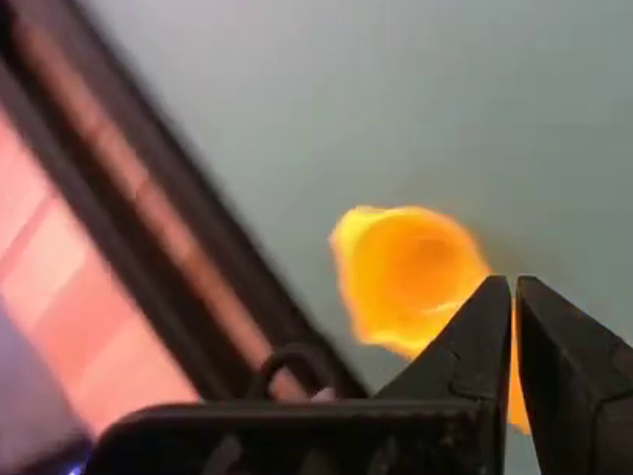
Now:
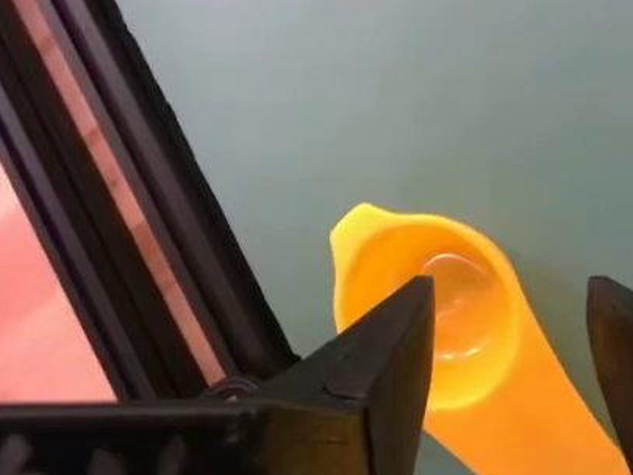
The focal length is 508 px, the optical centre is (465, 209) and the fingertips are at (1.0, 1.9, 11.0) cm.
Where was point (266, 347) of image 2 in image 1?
[297, 327]
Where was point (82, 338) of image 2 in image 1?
[156, 350]
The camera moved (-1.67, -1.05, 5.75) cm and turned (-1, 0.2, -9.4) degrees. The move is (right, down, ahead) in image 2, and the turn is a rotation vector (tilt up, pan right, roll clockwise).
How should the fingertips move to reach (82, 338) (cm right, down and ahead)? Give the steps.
In image 1: (156, 350)
Lens distortion: small
With the camera's turn undone = (156, 350) rotated by (1, -0.2, 9.4) degrees = (137, 289)
Disparity in x = 137 - 82 = 55 px
Pixels from centre = 137 - 465 = -328 px
Depth = (focal length * move right - pixels from centre * move ahead) / disparity = (508 * (-1.67) - (-328) * 5.75) / 55 = (-848.36 - (-1886)) / 55 = 1037.64 / 55 = 18.9 cm
Right of the camera: about -14.5 cm
Down from the camera: about 4.8 cm
Offset = (right, down, depth) - fingertips = (-14.5, 4.8, 18.9) - (1.0, 1.9, 11.0) = (-15.5, 2.9, 7.9) cm
Between the fingers? no
